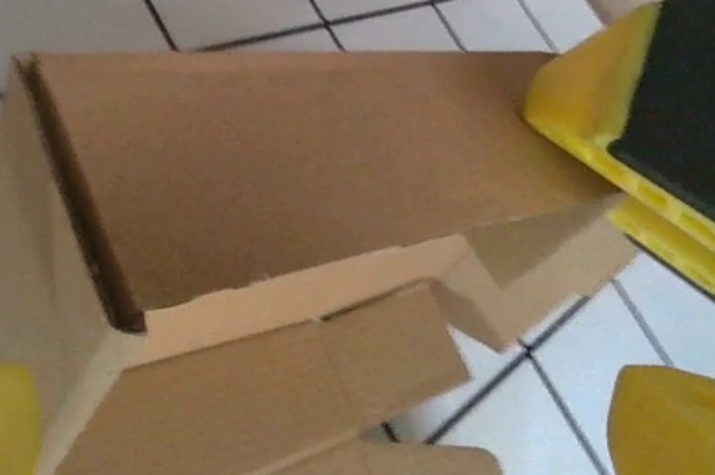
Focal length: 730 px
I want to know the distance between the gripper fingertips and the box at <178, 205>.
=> Around 3.5 centimetres to the box at <178, 205>.
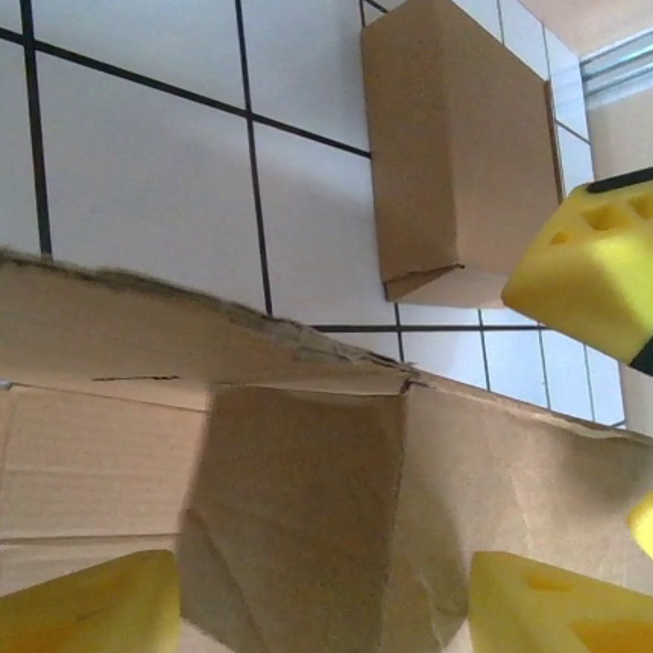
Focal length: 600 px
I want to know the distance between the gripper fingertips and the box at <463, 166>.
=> Around 27.3 centimetres to the box at <463, 166>.
